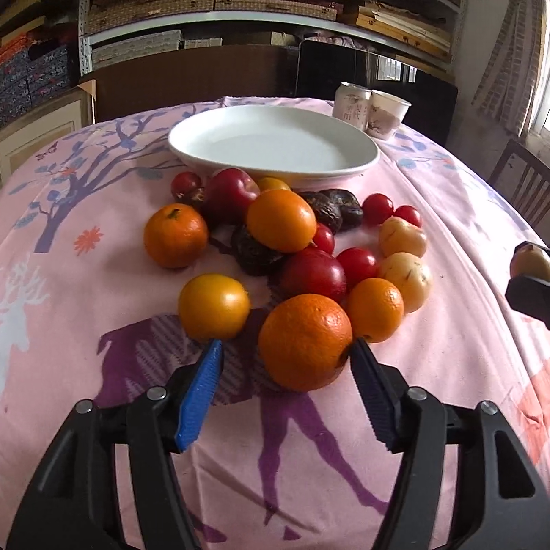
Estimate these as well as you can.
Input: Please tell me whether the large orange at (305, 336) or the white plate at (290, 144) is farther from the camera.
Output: The white plate.
